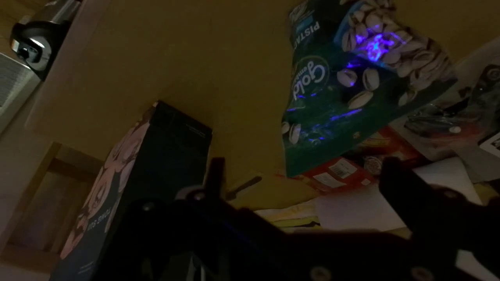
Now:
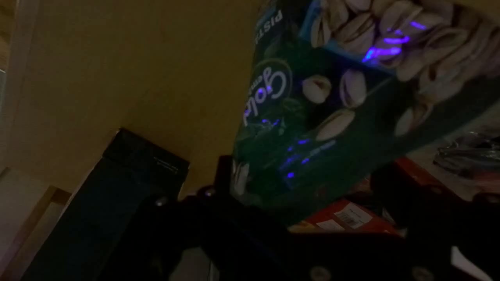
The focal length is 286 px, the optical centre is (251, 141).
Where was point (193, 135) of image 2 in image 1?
[219, 106]
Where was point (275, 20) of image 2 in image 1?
[313, 28]
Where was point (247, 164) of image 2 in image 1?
[298, 124]
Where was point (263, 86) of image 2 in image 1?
[308, 73]
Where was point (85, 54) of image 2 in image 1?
[141, 40]
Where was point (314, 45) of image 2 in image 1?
[344, 50]
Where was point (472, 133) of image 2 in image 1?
[431, 105]
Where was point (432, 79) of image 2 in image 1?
[416, 77]
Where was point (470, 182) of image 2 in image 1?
[428, 140]
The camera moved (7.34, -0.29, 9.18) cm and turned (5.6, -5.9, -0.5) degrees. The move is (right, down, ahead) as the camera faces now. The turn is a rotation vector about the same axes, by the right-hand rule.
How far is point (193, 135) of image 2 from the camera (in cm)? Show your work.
Match in image 1: (219, 106)
Lens distortion: small
Without the rotation = (219, 106) rotated by (-5.6, 5.9, 0.5) degrees = (249, 134)
Parallax in x = 249 - 193 = 56 px
Pixels from centre = 249 - 251 = -2 px
Depth = (focal length * move right - pixels from centre * move ahead) / parallax = (286 * 7.34 - (-2) * 9.18) / 56 = (2099.24 - (-18.36)) / 56 = 2117.6 / 56 = 37.8 cm
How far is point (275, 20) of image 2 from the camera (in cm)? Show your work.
Match in image 1: (313, 28)
Lens distortion: small
Without the rotation = (313, 28) rotated by (-5.6, 5.9, 0.5) degrees = (343, 57)
Parallax in x = 343 - 275 = 68 px
Pixels from centre = 343 - 251 = 92 px
Depth = (focal length * move right - pixels from centre * move ahead) / parallax = (286 * 7.34 - 92 * 9.18) / 68 = (2099.24 - 844.56) / 68 = 1254.68 / 68 = 18.5 cm
